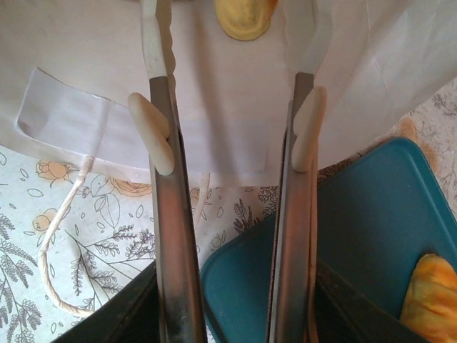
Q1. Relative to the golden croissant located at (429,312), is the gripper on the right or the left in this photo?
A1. left

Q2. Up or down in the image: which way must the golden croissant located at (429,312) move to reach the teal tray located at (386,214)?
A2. up

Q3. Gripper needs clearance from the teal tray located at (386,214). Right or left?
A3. left

